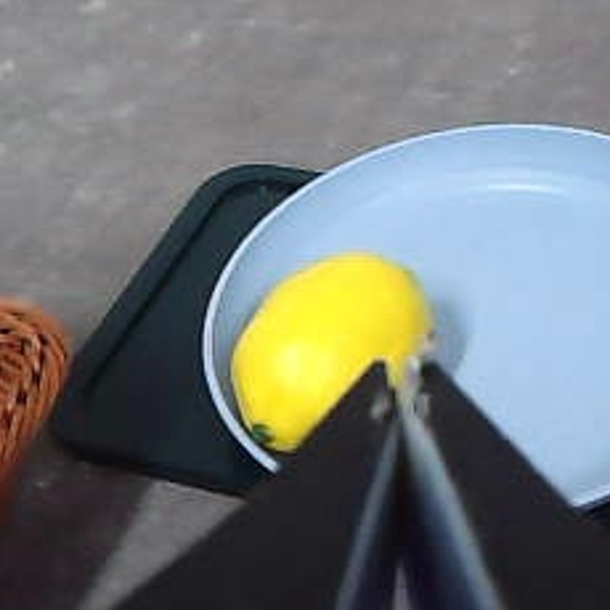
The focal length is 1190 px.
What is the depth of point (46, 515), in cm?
41.3
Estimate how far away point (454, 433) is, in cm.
10.9
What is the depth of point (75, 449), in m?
0.43
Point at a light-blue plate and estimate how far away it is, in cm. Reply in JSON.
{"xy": [590, 277], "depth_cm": 45.1}
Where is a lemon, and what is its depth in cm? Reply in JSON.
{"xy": [348, 311], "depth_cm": 39.0}
